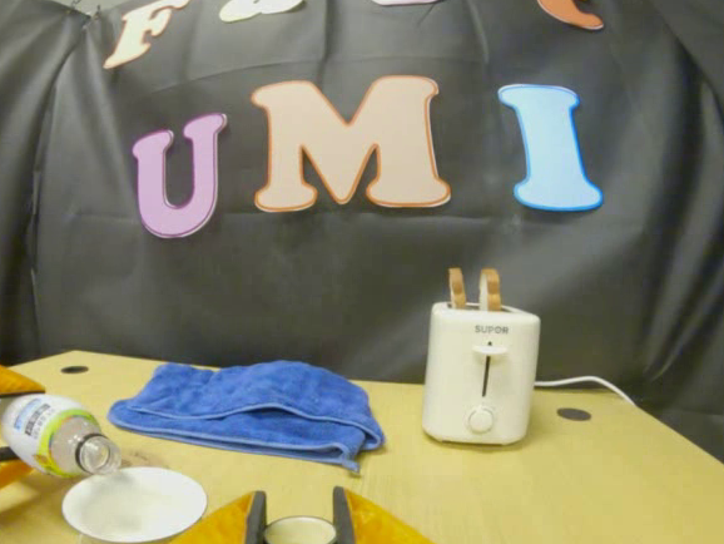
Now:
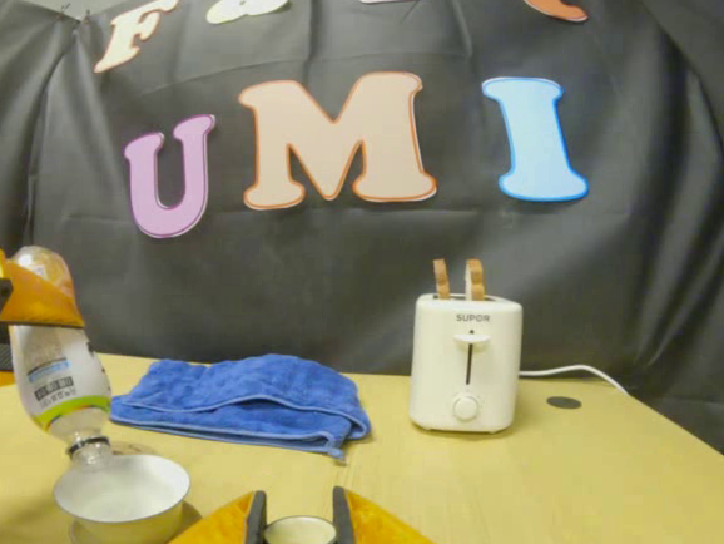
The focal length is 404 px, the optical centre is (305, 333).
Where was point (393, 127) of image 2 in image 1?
[409, 131]
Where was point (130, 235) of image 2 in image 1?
[137, 234]
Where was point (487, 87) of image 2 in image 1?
[503, 93]
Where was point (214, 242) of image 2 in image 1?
[223, 243]
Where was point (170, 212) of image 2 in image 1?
[178, 212]
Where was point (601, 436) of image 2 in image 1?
[610, 448]
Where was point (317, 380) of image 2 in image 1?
[328, 388]
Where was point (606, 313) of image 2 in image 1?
[617, 325]
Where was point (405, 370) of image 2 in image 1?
[418, 379]
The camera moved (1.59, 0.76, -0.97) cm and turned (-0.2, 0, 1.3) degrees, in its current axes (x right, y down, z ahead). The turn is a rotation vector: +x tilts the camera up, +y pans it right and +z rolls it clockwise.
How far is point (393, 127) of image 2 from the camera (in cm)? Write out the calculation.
Same point in image 1: (409, 131)
Lens distortion: too large to triangulate
Depth ≈ 65.8 cm
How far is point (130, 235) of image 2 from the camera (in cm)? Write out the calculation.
Same point in image 1: (137, 234)
Lens distortion: too large to triangulate
Depth ≈ 89.7 cm
